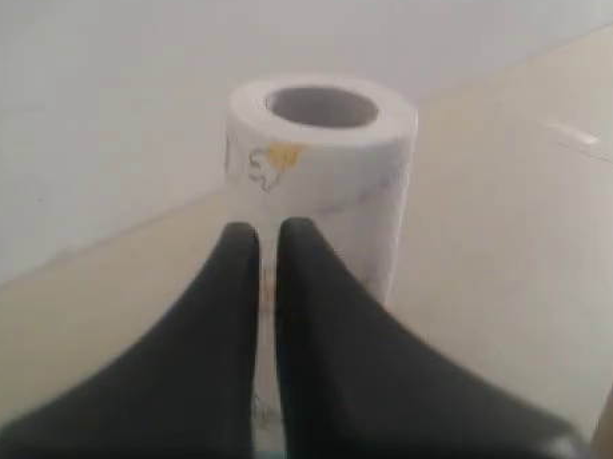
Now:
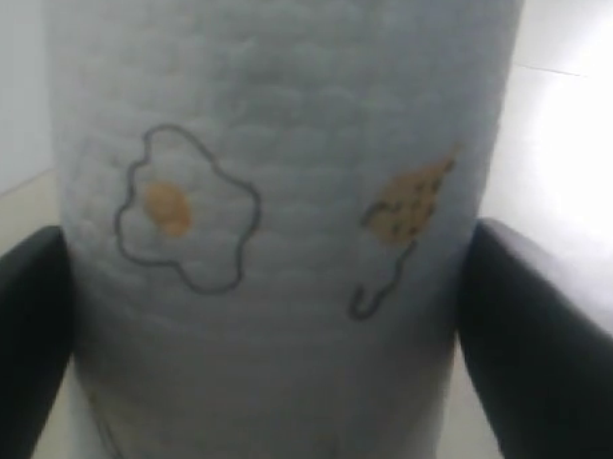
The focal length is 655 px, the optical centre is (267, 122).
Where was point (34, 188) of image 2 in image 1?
[207, 208]
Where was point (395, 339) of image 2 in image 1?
on the gripper
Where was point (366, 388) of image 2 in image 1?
on the gripper
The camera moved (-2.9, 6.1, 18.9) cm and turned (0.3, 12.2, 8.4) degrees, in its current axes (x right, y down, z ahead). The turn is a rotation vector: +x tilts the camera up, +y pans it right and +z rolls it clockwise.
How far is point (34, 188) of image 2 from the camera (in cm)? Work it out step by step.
In image 1: (207, 208)
Lens distortion: small
With the camera's turn undone = (207, 208) rotated by (-0.3, -12.2, -8.4) degrees = (76, 234)
Parallax in y = 234 − 188 = 46 px
Pixels from centre = 234 − 122 = 112 px
Depth = (focal length × move down − pixels from centre × move ahead) ÷ parallax = (655 × 6.1 − 112 × 18.9) ÷ 46 = (3995.5 − 2116.8) ÷ 46 = 1878.7 ÷ 46 = 40.8 cm
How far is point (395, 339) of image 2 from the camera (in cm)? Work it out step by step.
In image 1: it moves with the camera, so can't triangulate
Estimated depth ≈ 7.7 cm
